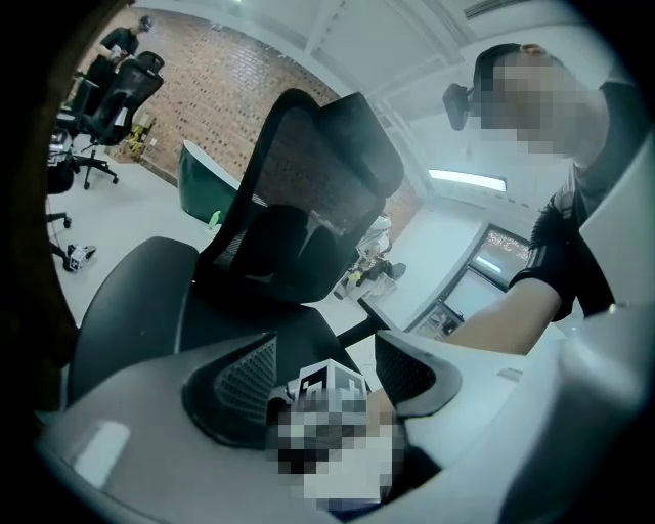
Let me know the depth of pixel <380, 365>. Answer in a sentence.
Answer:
The camera sees pixel <380, 365> at a depth of 0.081 meters.
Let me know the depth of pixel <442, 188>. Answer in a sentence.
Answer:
The camera sees pixel <442, 188> at a depth of 2.490 meters.
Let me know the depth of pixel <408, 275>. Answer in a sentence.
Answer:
The camera sees pixel <408, 275> at a depth of 2.633 meters.
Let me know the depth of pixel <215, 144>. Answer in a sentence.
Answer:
The camera sees pixel <215, 144> at a depth of 1.520 meters.
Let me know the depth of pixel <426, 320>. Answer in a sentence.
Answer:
The camera sees pixel <426, 320> at a depth of 2.340 meters.
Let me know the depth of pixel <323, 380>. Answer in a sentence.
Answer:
The camera sees pixel <323, 380> at a depth of 0.153 meters.
